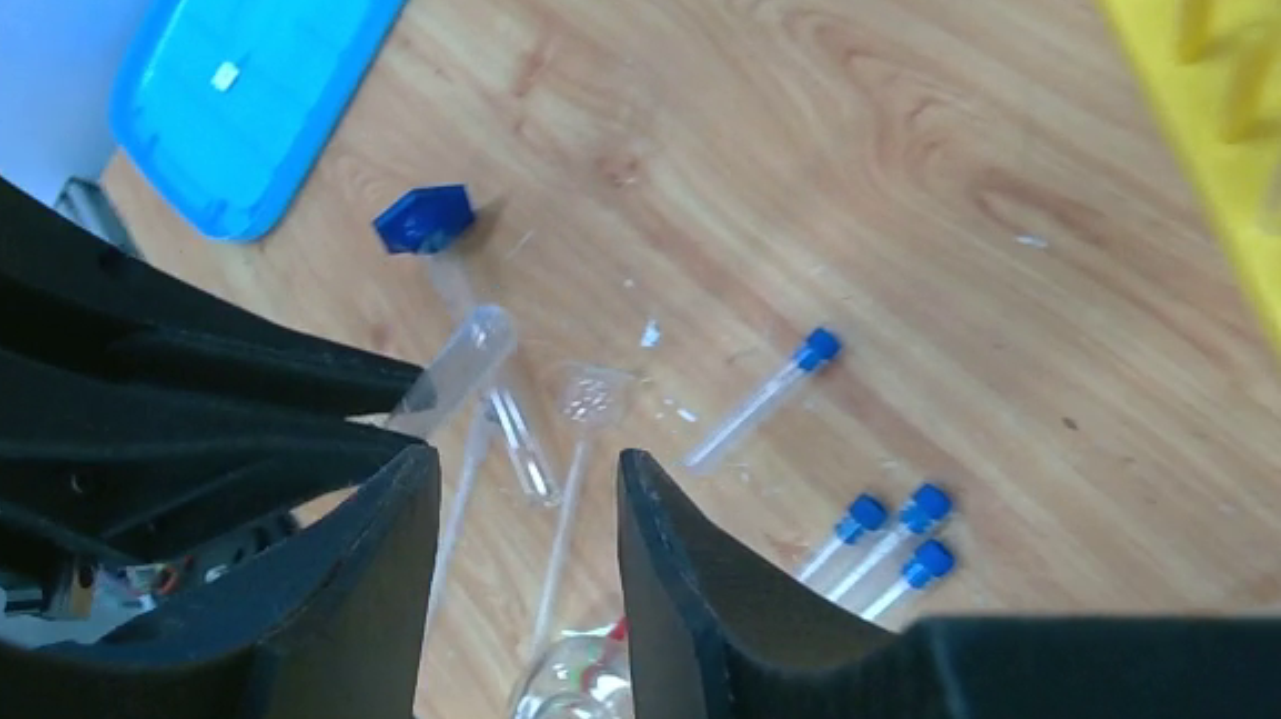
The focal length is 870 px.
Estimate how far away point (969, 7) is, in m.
0.345
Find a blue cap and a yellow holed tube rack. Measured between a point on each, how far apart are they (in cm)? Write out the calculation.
Blue cap: pixel (429, 216), depth ≈ 44.0 cm
Yellow holed tube rack: pixel (1199, 27), depth ≈ 27.0 cm
Gap across the image ≈ 27.2 cm
Depth gap = 44.0 - 27.0 = 17.0 cm
Straight-line distance = √(gap across the image² + depth gap²) = √(27.2² + 17.0²) = 32.1 cm
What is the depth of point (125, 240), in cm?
66.6
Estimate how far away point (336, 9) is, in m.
0.554
